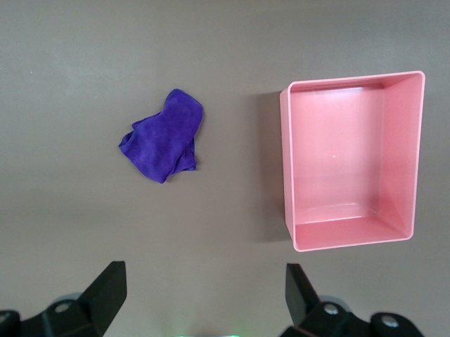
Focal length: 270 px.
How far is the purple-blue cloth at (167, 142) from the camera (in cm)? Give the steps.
Actual size ≈ 17.1 cm
Edge pixels: (138, 168), (202, 114)
Size in pixels = √((202 − 138)² + (168 − 114)²) = 84 px
Distance from the camera = focal length × actual size ÷ size in pixels = 270 × 17.1 ÷ 84 = 55.0 cm
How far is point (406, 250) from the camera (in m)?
0.657
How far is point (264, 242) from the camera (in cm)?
63.5
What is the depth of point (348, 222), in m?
0.611
